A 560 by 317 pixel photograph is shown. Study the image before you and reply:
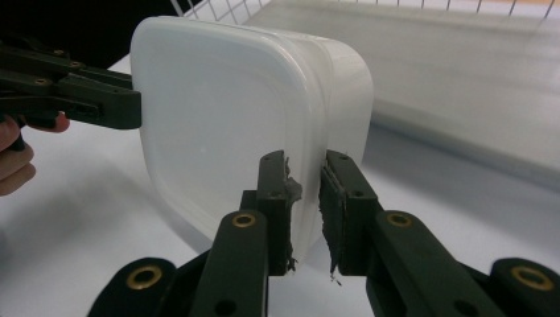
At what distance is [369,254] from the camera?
0.244 ft

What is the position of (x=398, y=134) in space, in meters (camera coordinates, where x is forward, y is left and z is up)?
(0.227, -0.095, 0.020)

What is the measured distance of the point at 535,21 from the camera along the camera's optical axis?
23.8 cm

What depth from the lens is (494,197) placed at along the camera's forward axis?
0.582 ft

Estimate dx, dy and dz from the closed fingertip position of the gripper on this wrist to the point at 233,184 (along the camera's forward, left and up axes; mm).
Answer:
(41, 33, -5)

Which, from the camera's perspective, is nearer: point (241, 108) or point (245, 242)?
point (245, 242)

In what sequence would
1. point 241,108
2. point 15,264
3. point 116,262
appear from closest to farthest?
1. point 241,108
2. point 116,262
3. point 15,264

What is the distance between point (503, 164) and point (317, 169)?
0.15 metres

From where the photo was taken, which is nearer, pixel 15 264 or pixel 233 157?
pixel 233 157

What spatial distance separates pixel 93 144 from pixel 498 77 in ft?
1.31

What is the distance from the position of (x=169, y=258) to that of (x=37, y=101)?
13.4 cm

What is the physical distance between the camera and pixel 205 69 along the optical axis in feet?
0.42

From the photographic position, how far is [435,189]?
192 millimetres

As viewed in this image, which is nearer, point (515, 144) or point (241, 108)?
point (241, 108)

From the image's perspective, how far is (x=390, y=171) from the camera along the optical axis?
210 mm

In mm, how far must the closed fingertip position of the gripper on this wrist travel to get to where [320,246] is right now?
95

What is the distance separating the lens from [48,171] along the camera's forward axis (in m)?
0.32

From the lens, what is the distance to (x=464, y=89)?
21.7cm

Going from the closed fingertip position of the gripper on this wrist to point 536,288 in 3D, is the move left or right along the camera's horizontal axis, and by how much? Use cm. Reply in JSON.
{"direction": "right", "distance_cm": 3.8}

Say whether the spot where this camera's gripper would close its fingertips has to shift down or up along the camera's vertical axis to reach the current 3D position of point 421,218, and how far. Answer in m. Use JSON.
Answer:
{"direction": "down", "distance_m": 0.030}

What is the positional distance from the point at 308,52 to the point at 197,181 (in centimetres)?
10.8

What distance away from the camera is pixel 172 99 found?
0.16 m

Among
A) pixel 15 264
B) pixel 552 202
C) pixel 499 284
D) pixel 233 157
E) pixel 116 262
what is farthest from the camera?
pixel 15 264

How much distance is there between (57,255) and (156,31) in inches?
8.79

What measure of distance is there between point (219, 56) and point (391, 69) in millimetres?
187

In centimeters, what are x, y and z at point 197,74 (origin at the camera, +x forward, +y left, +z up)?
(13.6, 3.9, 4.0)

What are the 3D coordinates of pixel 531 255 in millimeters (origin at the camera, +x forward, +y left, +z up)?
(155, -137, -52)
